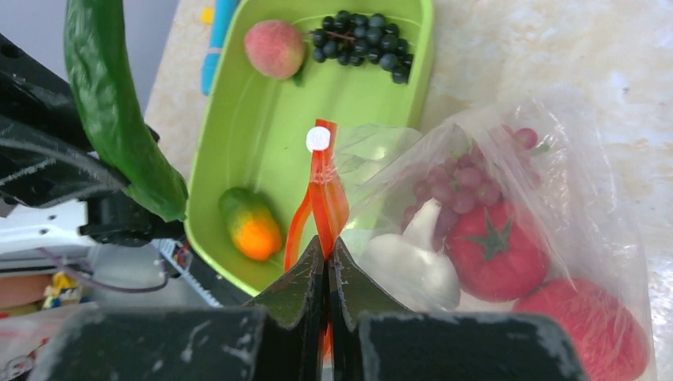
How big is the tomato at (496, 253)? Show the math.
True span ~ 7.4 cm
Edges: (477, 208), (516, 298)
Span in pixels = sqrt((516 - 477)**2 + (298 - 208)**2) = 98 px
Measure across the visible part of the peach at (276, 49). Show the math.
True span ~ 7.4 cm
Edges: (245, 49), (305, 49)
Span in pixels = 305 - 245 = 60 px
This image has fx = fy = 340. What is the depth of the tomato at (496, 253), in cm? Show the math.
Distance from the camera = focal length * true span / span in pixels = 340 * 7.4 / 98 = 25.7 cm
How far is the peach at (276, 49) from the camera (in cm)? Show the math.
Distance from the camera = focal length * true span / span in pixels = 340 * 7.4 / 60 = 41.9 cm
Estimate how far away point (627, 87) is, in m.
0.276
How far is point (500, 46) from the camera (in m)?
0.333
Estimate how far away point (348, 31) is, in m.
0.395
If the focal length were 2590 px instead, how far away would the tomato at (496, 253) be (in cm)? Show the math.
Distance from the camera = focal length * true span / span in pixels = 2590 * 7.4 / 98 = 195.6 cm
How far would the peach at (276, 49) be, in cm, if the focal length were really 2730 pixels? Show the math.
Distance from the camera = focal length * true span / span in pixels = 2730 * 7.4 / 60 = 336.7 cm
